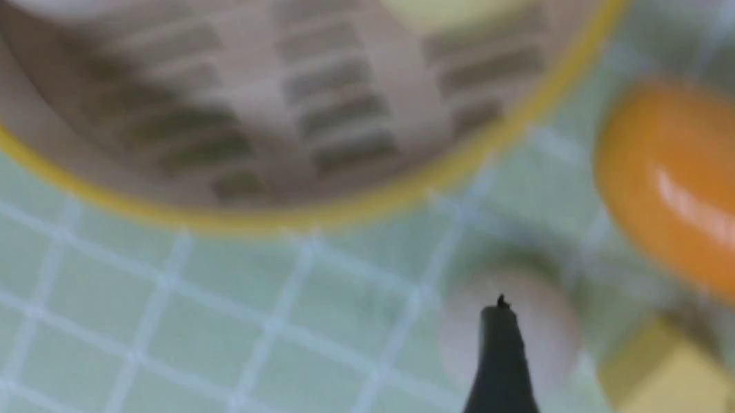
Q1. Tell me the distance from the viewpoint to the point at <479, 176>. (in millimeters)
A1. 234 millimeters

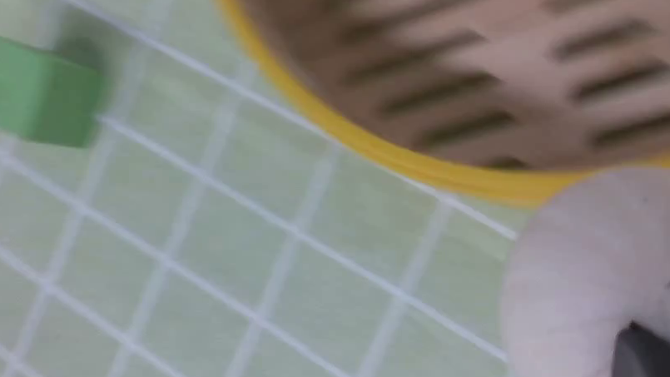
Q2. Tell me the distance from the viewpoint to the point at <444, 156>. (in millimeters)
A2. 245 millimeters

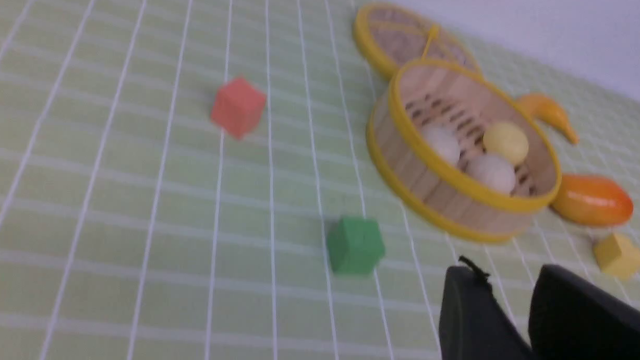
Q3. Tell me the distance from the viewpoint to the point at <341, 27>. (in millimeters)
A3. 736 millimeters

